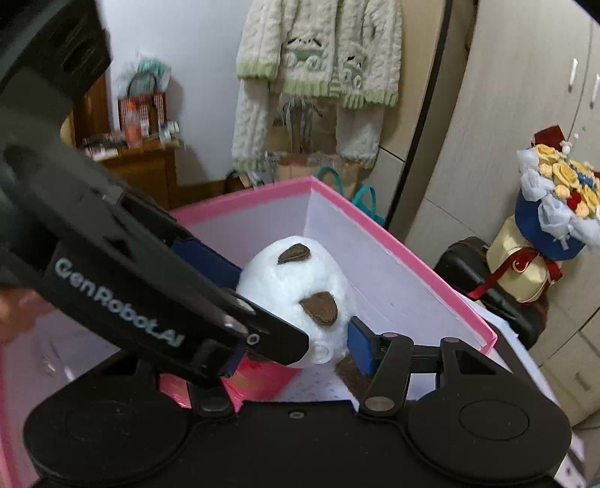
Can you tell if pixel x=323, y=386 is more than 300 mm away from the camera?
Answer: No.
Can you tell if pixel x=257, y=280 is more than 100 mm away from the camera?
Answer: Yes.
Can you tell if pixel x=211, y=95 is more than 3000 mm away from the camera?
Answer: No.
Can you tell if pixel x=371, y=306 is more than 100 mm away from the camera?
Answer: Yes.
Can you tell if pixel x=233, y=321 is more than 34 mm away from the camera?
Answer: Yes.
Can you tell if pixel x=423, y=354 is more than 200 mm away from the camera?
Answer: No.
